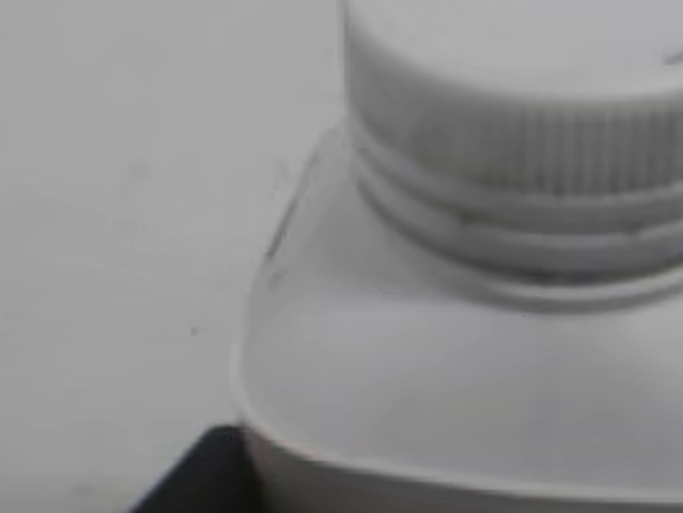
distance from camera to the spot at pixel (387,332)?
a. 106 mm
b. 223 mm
a

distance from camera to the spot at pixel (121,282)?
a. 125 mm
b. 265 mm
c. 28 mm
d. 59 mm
b

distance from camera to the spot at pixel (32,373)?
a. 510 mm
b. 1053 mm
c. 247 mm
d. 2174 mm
c

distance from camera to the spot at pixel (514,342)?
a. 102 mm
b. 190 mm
a

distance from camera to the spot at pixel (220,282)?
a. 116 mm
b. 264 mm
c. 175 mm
b

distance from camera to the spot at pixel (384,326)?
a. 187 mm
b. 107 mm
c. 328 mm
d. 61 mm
b

